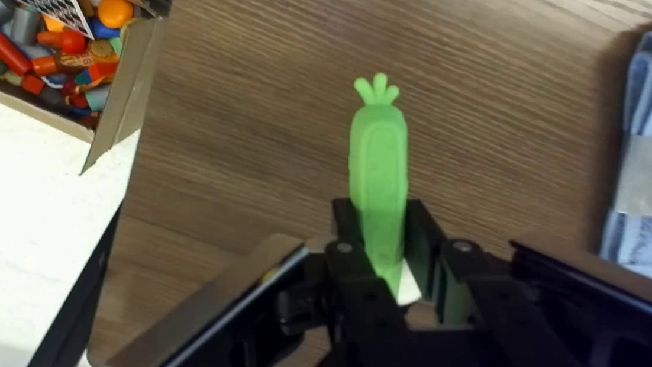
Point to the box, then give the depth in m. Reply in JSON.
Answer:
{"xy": [129, 77], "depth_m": 0.758}

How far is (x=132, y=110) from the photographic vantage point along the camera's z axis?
0.858 metres

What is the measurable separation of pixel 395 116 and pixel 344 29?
0.329ft

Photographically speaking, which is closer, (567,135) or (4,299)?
(567,135)

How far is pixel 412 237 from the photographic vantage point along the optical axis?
0.527ft

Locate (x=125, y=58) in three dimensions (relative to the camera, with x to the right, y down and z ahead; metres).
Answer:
(-0.330, -0.205, 0.697)

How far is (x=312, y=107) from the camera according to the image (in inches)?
10.19

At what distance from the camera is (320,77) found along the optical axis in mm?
252

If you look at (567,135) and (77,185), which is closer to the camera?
(567,135)

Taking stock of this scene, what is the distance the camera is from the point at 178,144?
268 mm

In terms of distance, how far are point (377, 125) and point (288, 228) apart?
145 millimetres

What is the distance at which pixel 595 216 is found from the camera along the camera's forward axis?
28.4 centimetres

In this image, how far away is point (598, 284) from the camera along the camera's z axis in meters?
0.112

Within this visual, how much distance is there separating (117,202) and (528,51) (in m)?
1.041

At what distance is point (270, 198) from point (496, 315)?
0.202m

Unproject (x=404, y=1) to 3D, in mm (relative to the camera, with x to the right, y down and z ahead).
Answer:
(43, -99, 237)

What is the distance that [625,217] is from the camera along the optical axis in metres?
0.256

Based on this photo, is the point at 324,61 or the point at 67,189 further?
the point at 67,189

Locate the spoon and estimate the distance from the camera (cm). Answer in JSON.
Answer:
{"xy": [377, 154], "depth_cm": 16.2}
